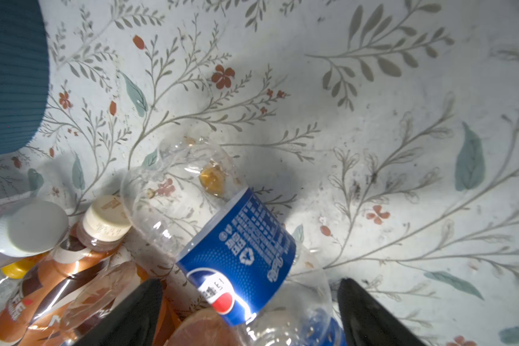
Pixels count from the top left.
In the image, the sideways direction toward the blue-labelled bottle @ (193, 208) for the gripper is left.
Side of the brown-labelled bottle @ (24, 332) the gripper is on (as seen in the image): right
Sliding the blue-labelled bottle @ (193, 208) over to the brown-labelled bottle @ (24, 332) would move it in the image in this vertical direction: down.
